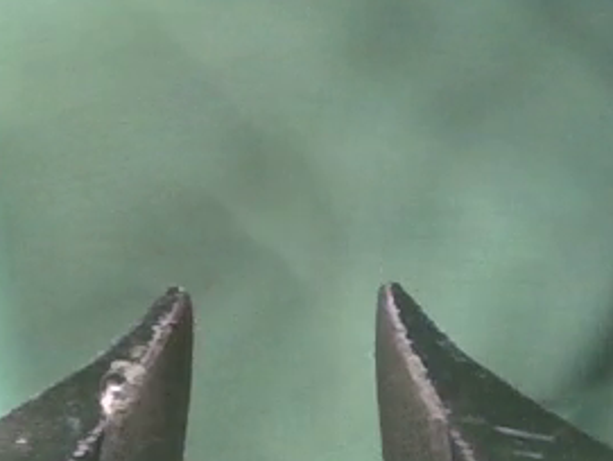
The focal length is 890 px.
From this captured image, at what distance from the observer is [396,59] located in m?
0.180

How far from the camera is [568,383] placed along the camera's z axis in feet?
0.628

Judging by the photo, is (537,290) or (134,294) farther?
(537,290)

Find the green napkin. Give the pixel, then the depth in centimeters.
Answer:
(297,30), 17.4 centimeters

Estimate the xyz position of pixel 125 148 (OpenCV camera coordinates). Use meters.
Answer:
(-0.034, -0.016, 0.166)

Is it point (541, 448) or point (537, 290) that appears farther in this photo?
point (537, 290)

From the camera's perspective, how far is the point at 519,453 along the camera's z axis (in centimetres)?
8.4

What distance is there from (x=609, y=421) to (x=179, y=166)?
0.350ft

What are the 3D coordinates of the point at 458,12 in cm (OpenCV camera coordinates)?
(3.1, -4.5, 18.3)

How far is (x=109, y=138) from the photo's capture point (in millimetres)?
165

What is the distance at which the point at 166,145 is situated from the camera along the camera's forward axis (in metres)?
0.168

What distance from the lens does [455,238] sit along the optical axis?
184 mm

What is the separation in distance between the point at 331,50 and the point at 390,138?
0.021 metres

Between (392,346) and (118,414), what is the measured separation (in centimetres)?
4.4

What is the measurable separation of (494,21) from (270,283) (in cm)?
7.2

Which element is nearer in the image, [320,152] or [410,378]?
[410,378]

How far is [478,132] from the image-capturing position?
0.185m

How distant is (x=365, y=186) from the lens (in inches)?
7.07
